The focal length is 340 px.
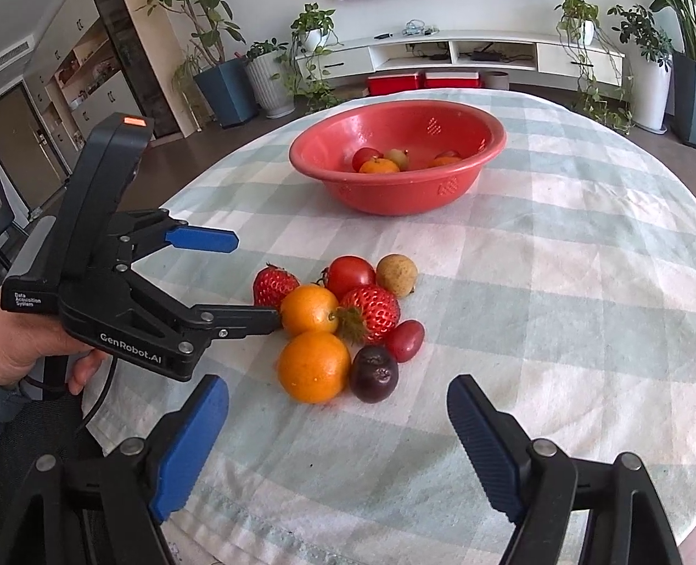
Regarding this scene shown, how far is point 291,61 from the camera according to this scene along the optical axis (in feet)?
6.184

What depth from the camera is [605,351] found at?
0.503 feet

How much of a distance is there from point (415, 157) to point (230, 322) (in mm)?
268

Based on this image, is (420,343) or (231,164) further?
(231,164)

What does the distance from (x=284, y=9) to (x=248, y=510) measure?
2.665 m

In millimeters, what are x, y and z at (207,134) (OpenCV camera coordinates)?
(-1202, -1287, 2526)

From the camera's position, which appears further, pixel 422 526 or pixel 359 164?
pixel 359 164

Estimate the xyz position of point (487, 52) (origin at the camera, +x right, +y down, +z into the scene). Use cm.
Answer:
(86.0, -139.5, 156.7)

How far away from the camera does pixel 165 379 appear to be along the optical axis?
209 mm

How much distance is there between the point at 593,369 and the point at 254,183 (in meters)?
0.384

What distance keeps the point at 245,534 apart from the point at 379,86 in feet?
7.644

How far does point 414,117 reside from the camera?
1.108ft

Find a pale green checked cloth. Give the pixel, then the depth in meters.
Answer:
(582, 321), 0.172 meters

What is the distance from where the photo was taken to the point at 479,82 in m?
1.717

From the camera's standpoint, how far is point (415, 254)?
24.5 centimetres

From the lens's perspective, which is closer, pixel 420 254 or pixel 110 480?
pixel 110 480

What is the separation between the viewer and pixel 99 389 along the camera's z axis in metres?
0.208

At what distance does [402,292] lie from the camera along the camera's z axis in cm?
20.9
